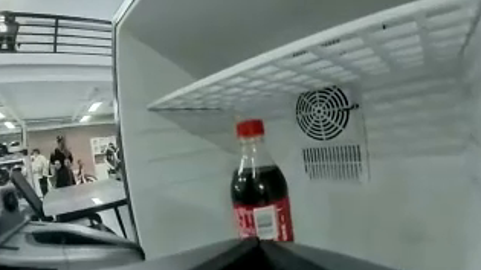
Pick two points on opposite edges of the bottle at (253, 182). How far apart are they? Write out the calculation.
Actual size ≈ 5.8 cm
Edges: (230, 185), (285, 178)
Size in the image = √((285 − 230)² + (185 − 178)²) = 55 px
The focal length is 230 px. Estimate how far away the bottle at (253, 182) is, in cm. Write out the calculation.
Distance from the camera = focal length × actual size ÷ size in the image = 230 × 5.8 ÷ 55 = 24.3 cm
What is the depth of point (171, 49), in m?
0.320
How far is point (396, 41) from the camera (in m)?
0.155
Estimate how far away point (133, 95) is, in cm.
28.9
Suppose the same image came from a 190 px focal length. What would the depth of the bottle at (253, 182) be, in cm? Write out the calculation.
Distance from the camera = focal length × actual size ÷ size in the image = 190 × 5.8 ÷ 55 = 20.0 cm
